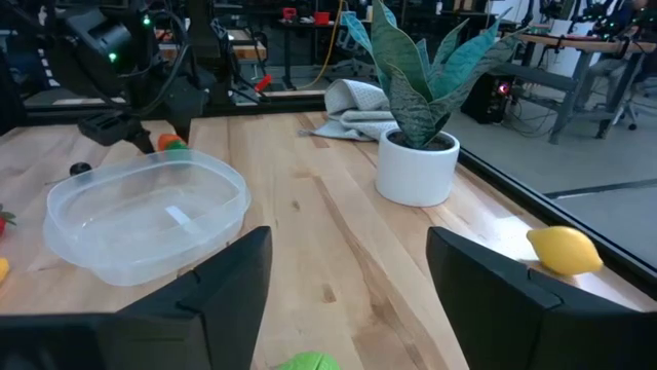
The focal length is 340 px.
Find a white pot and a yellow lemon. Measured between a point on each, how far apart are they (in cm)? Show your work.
White pot: at (414, 171), depth ≈ 39.6 cm
Yellow lemon: at (565, 247), depth ≈ 31.6 cm
Gap across the image ≈ 14.6 cm
Depth gap = 39.6 − 31.6 = 8.0 cm
Distance = √(gap across the image² + depth gap²) = √(14.6² + 8.0²) = 16.6 cm
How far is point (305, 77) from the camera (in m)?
4.652
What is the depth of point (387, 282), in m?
0.304
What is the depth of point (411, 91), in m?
0.352
